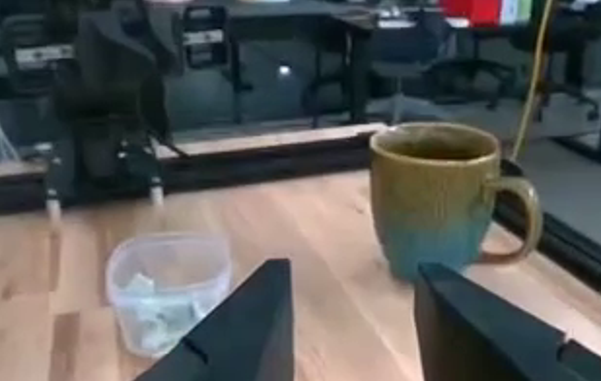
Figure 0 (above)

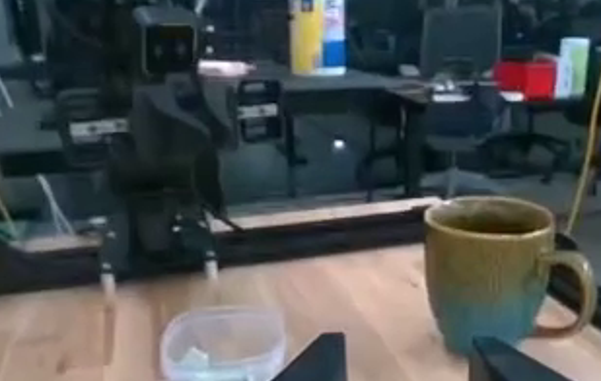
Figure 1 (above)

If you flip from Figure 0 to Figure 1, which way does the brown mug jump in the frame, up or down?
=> down
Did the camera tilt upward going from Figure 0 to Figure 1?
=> yes
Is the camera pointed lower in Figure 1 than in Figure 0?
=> no
